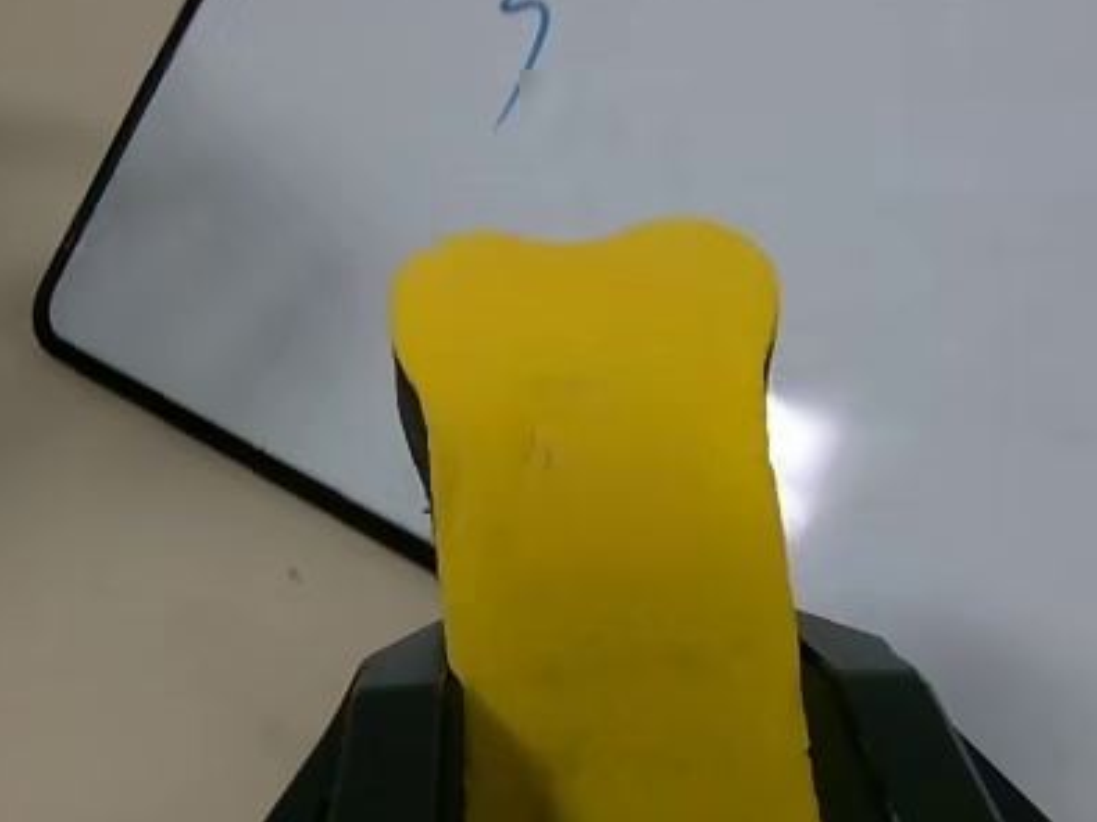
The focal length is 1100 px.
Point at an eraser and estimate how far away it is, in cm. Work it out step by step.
Location: (609, 615)
Edge pixels: (447, 634), (793, 607)
Apparent span = √((793 − 447)² + (634 − 607)²) = 347 px
Physical span ≈ 2.6 cm
Distance = focal length × physical span ÷ apparent span = 1100 × 2.6 ÷ 347 = 8.2 cm
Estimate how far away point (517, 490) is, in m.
0.09
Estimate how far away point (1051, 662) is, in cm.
15.6
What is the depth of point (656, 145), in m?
0.19
